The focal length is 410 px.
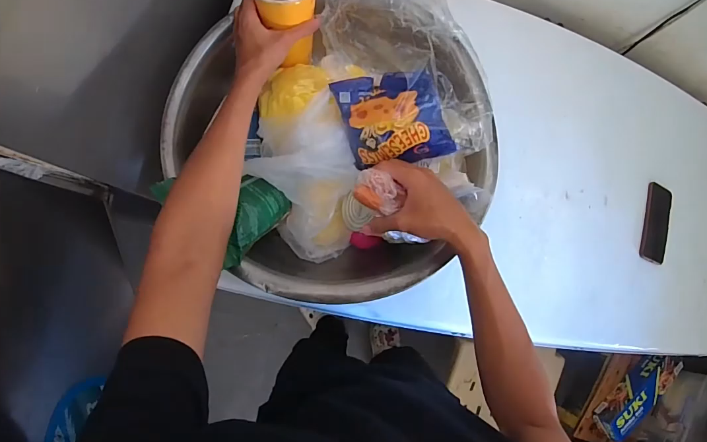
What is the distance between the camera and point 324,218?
1.748 feet

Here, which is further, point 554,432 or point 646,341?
point 646,341

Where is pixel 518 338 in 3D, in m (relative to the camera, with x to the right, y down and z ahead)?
(0.184, 0.130, 0.410)

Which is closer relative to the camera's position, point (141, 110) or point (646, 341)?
point (141, 110)

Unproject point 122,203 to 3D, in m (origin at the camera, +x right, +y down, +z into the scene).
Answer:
(-0.370, -0.029, 0.575)

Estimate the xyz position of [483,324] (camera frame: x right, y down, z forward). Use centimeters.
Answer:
(14.4, 11.3, 42.0)

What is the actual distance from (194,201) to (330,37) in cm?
30.3

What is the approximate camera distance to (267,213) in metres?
0.521

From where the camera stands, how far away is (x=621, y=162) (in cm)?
69.3

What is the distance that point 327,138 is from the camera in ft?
1.713

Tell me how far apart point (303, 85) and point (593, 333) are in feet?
2.277

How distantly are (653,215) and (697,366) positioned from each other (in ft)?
2.746

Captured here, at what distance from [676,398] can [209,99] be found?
1.629 meters

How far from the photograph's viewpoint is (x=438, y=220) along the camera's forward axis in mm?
434

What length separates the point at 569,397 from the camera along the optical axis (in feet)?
5.307

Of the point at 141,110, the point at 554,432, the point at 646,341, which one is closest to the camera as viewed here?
the point at 554,432

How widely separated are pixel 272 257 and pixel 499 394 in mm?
361

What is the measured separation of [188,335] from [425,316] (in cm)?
46.5

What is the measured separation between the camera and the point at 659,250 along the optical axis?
2.227 feet

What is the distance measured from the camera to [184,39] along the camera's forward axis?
648 millimetres

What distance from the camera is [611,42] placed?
760mm

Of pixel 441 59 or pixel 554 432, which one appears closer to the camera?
pixel 554 432

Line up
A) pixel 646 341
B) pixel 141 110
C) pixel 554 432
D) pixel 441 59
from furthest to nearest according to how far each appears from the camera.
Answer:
pixel 646 341
pixel 141 110
pixel 441 59
pixel 554 432
